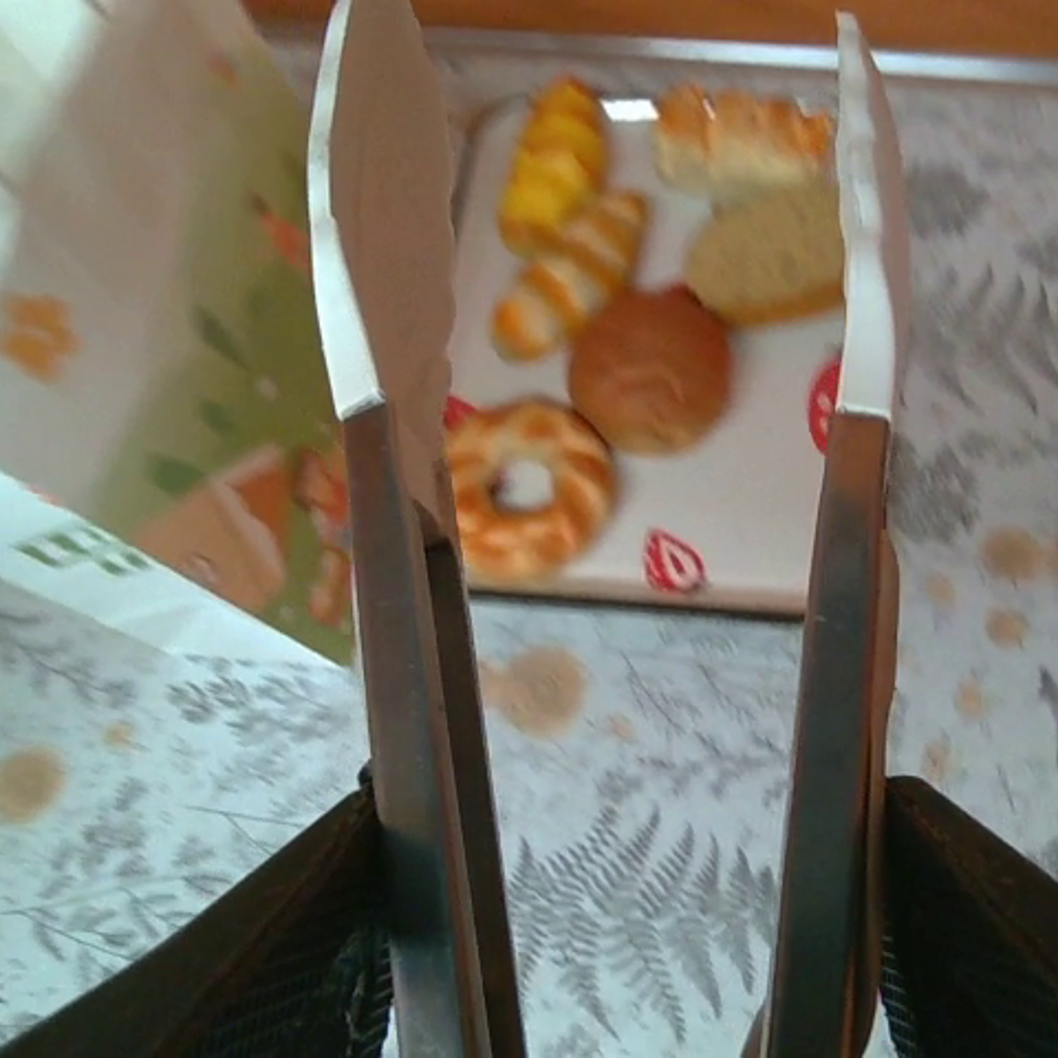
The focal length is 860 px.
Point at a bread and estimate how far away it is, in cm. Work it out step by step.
Position in the image: (655, 362)
Edge pixels: (598, 428), (713, 313)
Apparent size = √((713 - 598)² + (428 - 313)²) = 163 px
Actual size ≈ 9.1 cm
Distance = focal length · actual size / apparent size = 860 · 9.1 / 163 = 48.0 cm
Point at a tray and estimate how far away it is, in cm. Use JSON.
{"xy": [759, 497], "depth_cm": 46.6}
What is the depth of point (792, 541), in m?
0.45
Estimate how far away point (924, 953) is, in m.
0.08
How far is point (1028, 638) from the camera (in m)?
0.43
